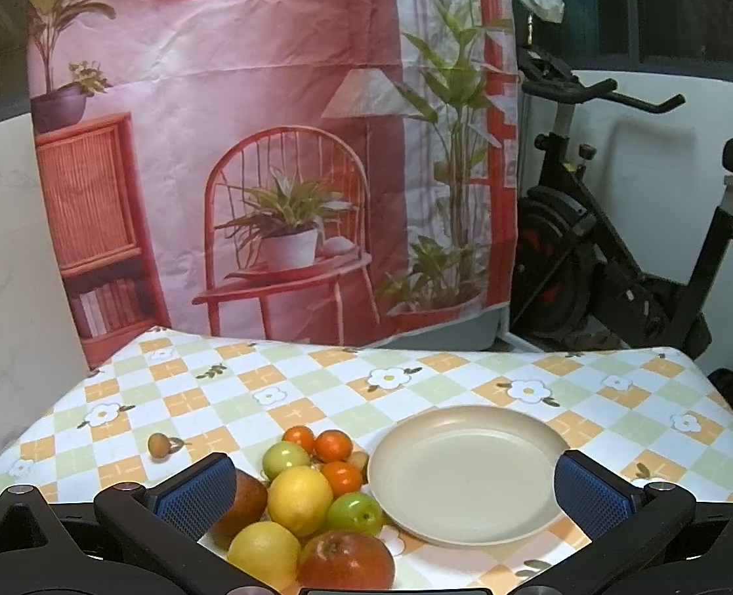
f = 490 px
> the depth at the point at column 523, row 340, in mm? Roughly is fine.
1567 millimetres
> Need depth of the point at column 148, row 113 from the camera. I need it in mm. Roughly is fine.
890 millimetres
> What's the straight distance from the point at column 523, row 340 over to the point at column 446, row 311, in mm? Roughly is fine.
328 millimetres
> Distance of the point at column 129, row 19 relative to the point at column 148, row 113, in mm? Roughly is fine.
217 millimetres
> Which sits in front relative to the camera, the point at column 434, row 428 or the point at column 129, row 19?
the point at column 434, row 428
> How far from the camera would you say the point at column 215, row 131 is, in mm? Roughly is fine.
975 millimetres
> Can you tell me whether the point at column 174, row 164 or the point at column 446, row 311 is closer to the camera?
the point at column 174, row 164
> Between the point at column 215, row 131 and the point at column 174, row 164, how far is it, in mm? Roughly is fine.
112 millimetres
